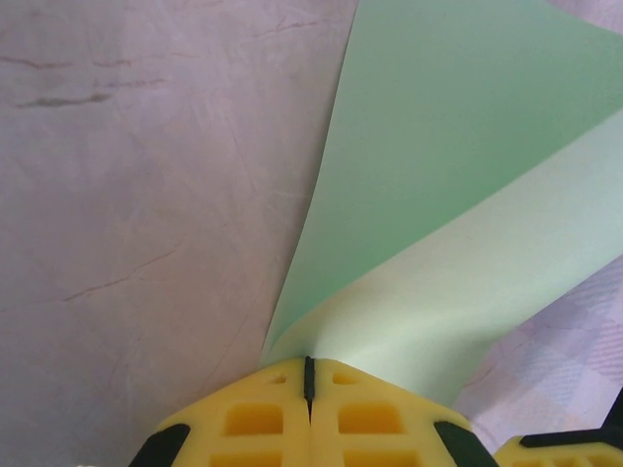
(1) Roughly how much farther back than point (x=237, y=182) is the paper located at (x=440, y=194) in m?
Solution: ~0.03m
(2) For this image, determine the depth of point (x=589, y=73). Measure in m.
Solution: ~0.12m
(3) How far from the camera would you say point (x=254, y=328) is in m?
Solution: ~0.08m
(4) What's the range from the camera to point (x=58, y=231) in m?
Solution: ~0.05m
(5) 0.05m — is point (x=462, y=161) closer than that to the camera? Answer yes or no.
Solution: no
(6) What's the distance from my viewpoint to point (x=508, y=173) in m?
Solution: ~0.11m
